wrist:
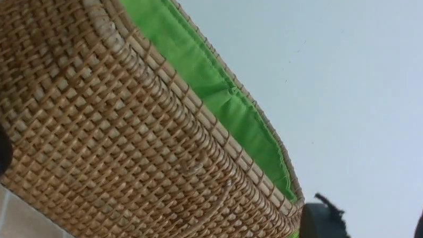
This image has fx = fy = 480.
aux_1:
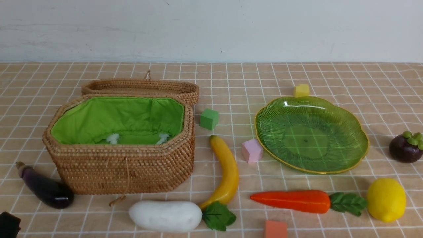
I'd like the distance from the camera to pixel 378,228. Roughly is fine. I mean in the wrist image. Maybe 110 cm.
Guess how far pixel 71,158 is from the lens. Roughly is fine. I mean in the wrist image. That's 29 cm.
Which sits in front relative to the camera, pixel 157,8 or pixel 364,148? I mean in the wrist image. Pixel 157,8, it seems.
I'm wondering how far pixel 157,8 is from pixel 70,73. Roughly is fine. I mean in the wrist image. About 17 cm, straight-line.
